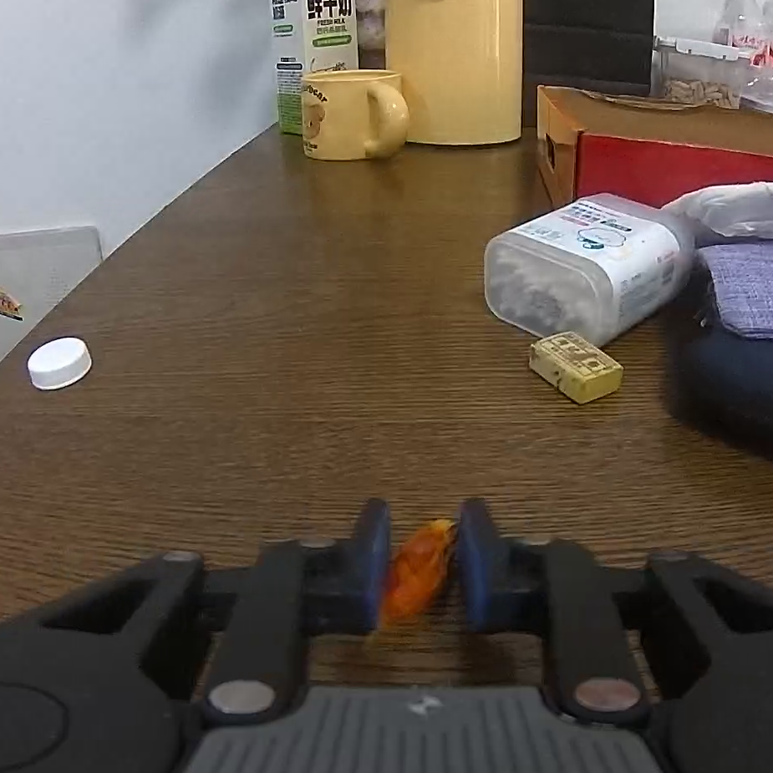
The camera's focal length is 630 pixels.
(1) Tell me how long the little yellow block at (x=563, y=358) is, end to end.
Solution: around 35mm
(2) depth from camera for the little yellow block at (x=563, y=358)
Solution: around 233mm
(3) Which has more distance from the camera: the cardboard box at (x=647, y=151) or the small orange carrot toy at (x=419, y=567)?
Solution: the cardboard box
